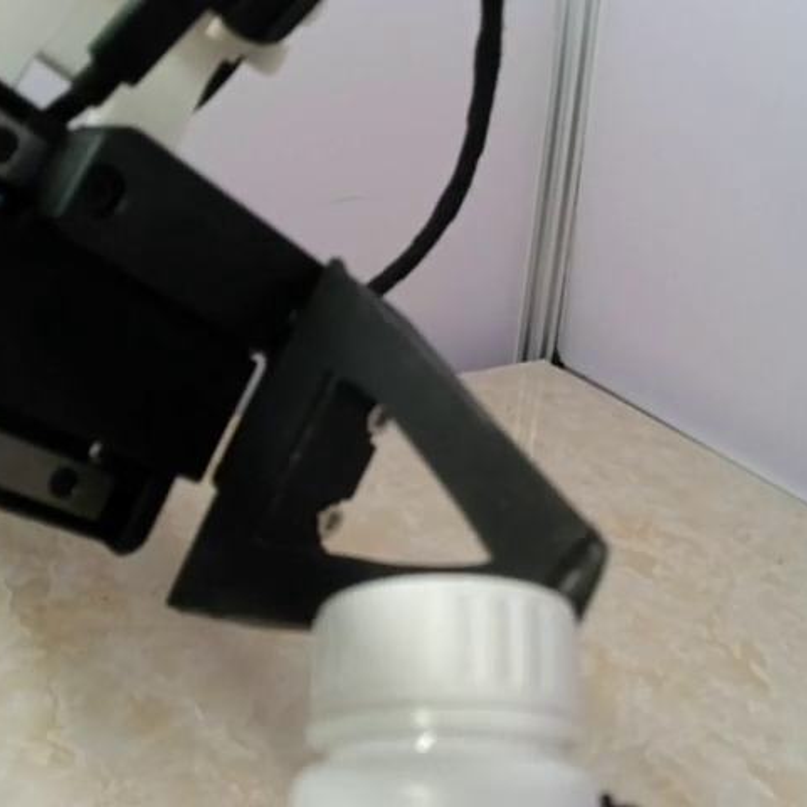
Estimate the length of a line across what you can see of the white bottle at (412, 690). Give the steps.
Real size ≈ 2.7 cm
Endpoints: (313, 690), (579, 690)
Size in the image = 579 - 313 = 266 px
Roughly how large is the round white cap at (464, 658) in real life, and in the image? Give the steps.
Real size ≈ 2.7 cm
Endpoints: (313, 663), (577, 655)
Size in the image = √((577 - 313)² + (663 - 655)²) = 264 px
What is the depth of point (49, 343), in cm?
12.7
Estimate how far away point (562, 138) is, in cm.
88.3
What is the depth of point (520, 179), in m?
0.899
